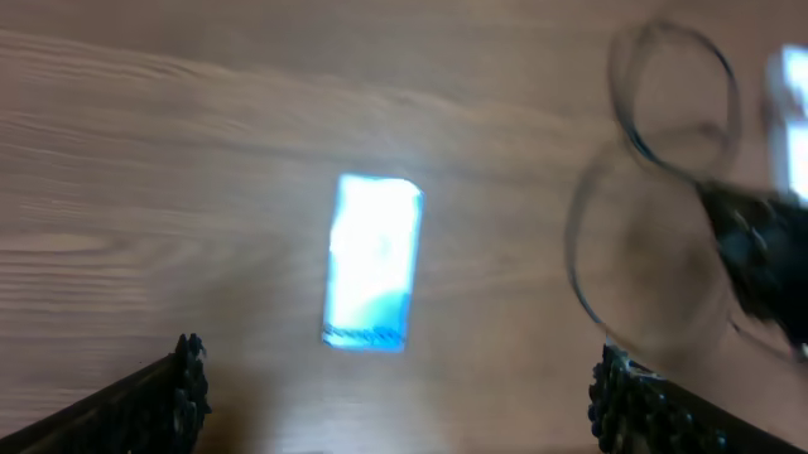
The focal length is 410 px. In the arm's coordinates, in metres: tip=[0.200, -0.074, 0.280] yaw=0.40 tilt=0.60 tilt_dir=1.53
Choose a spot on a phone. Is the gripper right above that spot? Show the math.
Phone: at (373, 262)
Spot straight below the gripper: (314, 287)
Error right in the image ≈ 0.055 m
Error up in the image ≈ 0.024 m
Image right, in the arm's axes = (cos(yaw), sin(yaw)) = (cos(0.40), sin(0.40)) = (0.921, 0.389)
Image up, in the arm's axes = (-sin(yaw), cos(yaw)) = (-0.389, 0.921)
Move = error right · image right + error up · image up = 0.055 · (0.921, 0.389) + 0.024 · (-0.389, 0.921) = (0.041, 0.043) m
Goal = tip + move = (0.200, -0.074) + (0.041, 0.043) = (0.241, -0.031) m
Distance to move = √(0.041² + 0.043²) = 0.059 m
Lined up (within 0.02 m)? 0.059 ≥ 0.02, so no
